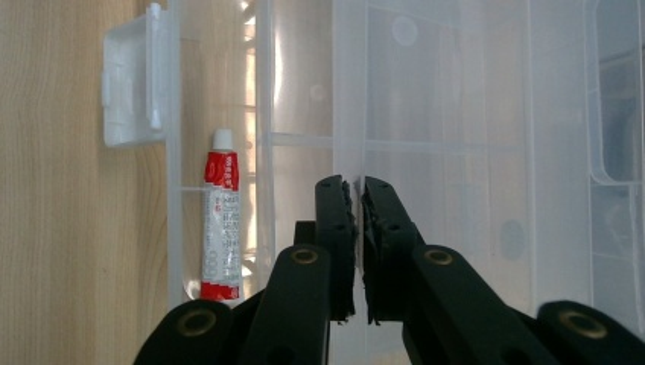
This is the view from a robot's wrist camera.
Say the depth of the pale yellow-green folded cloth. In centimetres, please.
I don't see any pale yellow-green folded cloth in this image.

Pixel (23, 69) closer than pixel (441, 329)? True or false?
False.

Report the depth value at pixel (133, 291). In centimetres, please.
23.2 cm.

